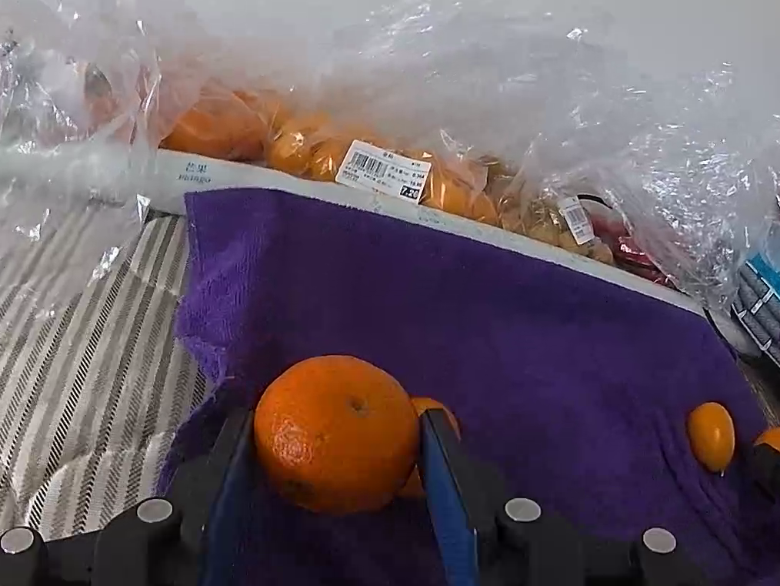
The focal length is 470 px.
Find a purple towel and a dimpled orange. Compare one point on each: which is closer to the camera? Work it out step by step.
Purple towel: pixel (538, 320), depth ≈ 25.4 cm
Dimpled orange: pixel (338, 433), depth ≈ 10.1 cm
Comparison: 10.1 < 25.4
Closer: dimpled orange
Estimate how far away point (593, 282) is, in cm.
26.2
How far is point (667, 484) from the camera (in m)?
0.19
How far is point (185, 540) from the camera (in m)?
0.07
